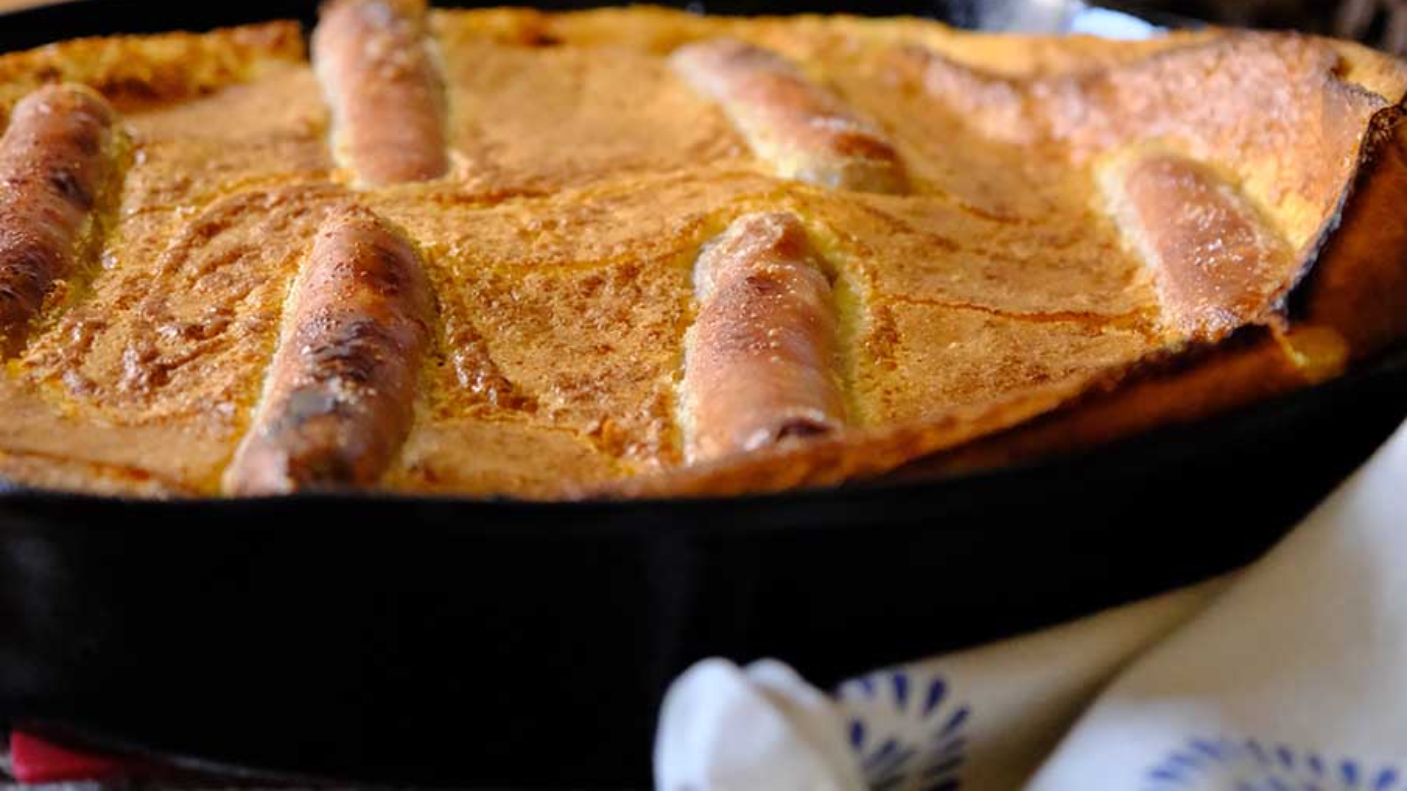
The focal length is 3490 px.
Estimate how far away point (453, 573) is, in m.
0.47
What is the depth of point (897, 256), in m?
0.60
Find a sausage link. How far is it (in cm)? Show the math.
Position in the image: (343, 363)
Edges: (293, 491), (391, 229)
Span in pixels = sqrt((391 - 293)**2 + (491 - 229)**2) = 280 px
Real span ~ 4.3 cm
Depth = focal length * real span / span in pixels = 3490 * 4.3 / 280 = 53.6 cm
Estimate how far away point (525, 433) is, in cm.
54.2
